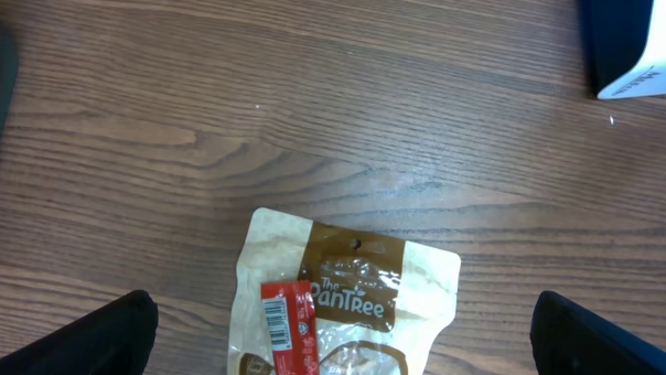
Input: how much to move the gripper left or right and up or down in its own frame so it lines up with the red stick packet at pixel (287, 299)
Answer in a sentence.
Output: You'd move 1.3 inches left and 3.8 inches down.
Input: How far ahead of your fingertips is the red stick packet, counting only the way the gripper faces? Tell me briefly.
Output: Around 4.1 inches to go.
